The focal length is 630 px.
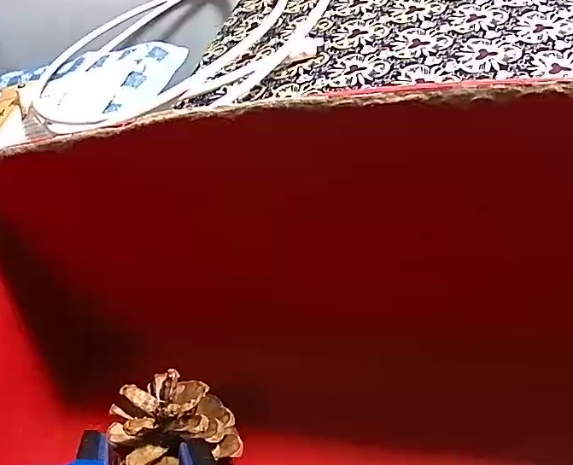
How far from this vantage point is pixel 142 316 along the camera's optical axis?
275 mm

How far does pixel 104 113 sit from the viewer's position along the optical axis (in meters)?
0.515

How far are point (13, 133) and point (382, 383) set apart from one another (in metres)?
0.466

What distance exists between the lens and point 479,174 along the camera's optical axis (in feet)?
0.583

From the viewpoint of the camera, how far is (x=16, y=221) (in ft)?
0.813

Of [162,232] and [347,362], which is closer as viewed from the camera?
[162,232]

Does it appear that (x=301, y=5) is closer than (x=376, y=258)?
No

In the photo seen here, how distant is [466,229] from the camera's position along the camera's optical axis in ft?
0.633

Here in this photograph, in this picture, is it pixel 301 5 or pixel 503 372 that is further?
pixel 301 5

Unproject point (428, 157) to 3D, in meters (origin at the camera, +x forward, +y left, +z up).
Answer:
(0.179, -0.041, 0.022)

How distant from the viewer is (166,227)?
229 mm

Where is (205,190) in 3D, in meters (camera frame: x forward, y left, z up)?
(0.211, 0.027, 0.014)

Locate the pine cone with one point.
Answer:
[175,427]

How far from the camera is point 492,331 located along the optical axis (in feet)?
0.727

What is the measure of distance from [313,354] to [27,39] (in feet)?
2.065

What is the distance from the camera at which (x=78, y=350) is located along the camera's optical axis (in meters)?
0.294

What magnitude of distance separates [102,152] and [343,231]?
8.6 centimetres

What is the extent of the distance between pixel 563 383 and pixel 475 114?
11.6cm
